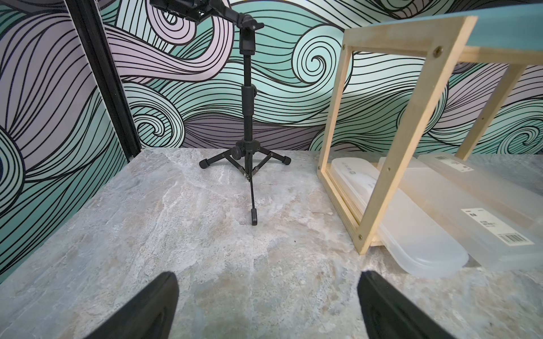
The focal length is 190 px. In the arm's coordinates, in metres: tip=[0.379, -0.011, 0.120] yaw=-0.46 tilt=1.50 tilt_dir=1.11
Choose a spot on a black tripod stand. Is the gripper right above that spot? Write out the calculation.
Black tripod stand: at (247, 26)
Spot straight below the gripper: below the picture
Offset right in the picture ≈ -0.026 m
Offset up in the picture ≈ 0.221 m
Picture right, in the arm's axes = (cos(yaw), sin(yaw)) = (cos(-0.46), sin(-0.46)) = (0.896, -0.444)
Picture up, in the arm's axes = (-sin(yaw), cos(yaw)) = (0.444, 0.896)
Move = offset right * picture right + offset up * picture up = -0.026 * (0.896, -0.444) + 0.221 * (0.444, 0.896) = (0.075, 0.210) m
New position = tip + move = (0.379, -0.011) + (0.075, 0.210) = (0.454, 0.199) m
Length of the move = sqrt(0.075^2 + 0.210^2) = 0.223 m
Lined up (within 0.02 m)? 0.223 >= 0.02, so no
